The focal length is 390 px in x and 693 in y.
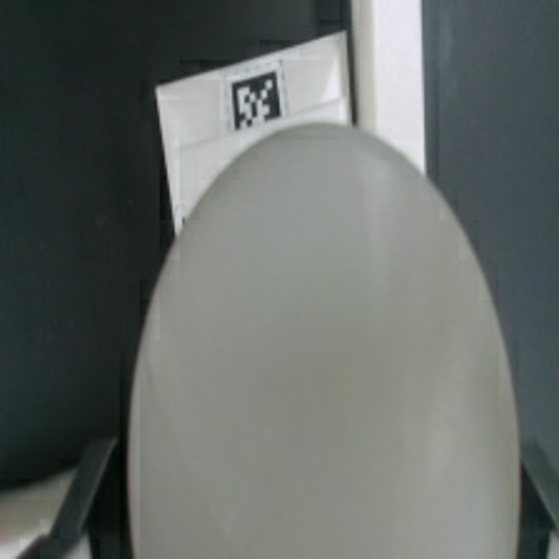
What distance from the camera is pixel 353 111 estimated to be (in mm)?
185

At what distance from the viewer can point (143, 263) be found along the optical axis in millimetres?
191

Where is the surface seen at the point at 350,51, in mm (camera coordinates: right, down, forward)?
(31, -59, 184)

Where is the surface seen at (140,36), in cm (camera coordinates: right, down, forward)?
(-6.5, -6.1, 18.0)

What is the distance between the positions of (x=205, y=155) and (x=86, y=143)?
55mm

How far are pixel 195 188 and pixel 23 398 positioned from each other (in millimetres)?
103

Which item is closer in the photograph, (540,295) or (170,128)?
(170,128)

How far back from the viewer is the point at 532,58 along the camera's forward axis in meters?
0.20

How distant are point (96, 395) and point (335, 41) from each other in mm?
151

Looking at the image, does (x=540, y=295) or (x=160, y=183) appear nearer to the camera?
(x=160, y=183)

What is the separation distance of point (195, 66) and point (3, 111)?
0.285 ft

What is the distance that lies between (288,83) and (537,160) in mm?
130

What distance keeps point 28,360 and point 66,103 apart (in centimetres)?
7.2

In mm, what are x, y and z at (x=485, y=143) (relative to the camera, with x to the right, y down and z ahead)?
(102, -37, 199)

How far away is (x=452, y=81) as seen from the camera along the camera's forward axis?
0.638ft

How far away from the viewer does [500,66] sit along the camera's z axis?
19.6 cm

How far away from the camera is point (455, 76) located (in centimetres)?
19.4

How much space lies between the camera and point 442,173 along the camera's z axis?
7.81 inches

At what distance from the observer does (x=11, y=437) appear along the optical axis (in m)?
0.20

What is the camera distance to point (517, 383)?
0.21m

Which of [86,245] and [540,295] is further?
[540,295]
